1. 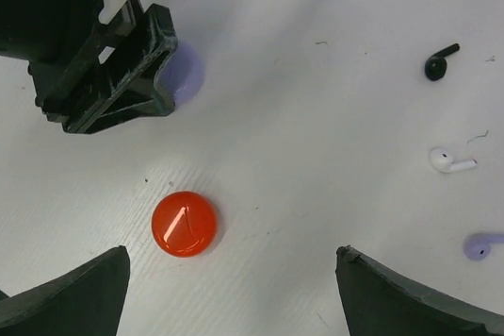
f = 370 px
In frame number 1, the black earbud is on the right.
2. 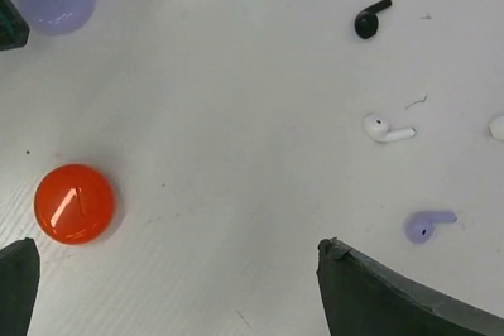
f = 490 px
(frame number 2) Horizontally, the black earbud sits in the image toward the right.
